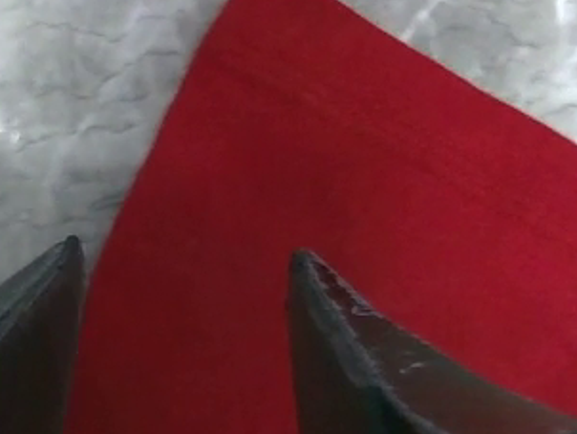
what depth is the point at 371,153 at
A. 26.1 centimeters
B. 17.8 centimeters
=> B
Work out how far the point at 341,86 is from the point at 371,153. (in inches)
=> 0.7 inches
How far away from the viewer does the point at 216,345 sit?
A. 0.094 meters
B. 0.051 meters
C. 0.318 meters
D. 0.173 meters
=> D
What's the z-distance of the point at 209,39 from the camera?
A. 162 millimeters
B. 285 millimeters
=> A
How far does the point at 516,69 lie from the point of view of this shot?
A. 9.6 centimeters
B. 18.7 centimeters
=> B
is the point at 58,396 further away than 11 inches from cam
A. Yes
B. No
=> B
